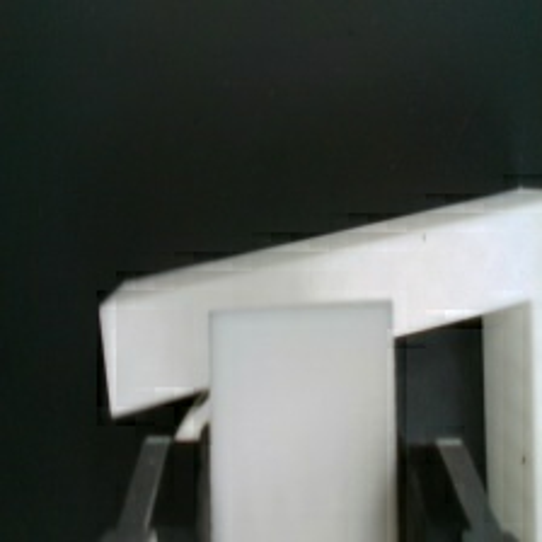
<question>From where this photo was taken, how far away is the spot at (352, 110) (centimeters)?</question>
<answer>16</answer>
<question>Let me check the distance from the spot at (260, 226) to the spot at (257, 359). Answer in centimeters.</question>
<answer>8</answer>
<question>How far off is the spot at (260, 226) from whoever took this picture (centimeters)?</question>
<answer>16</answer>
